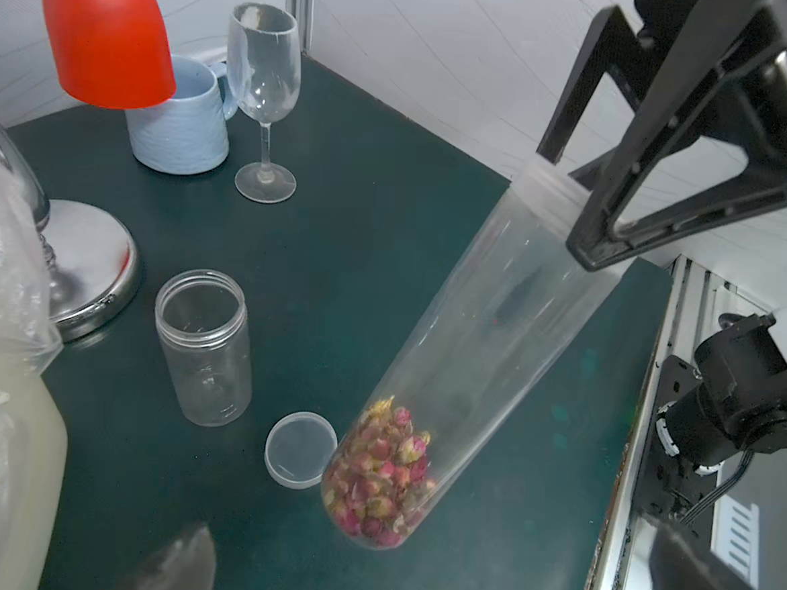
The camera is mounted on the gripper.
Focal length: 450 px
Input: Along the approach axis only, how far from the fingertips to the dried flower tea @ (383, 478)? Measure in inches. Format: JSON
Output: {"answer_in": 3.6}
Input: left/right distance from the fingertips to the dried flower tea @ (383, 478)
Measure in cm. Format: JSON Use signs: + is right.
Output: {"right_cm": -2.3}
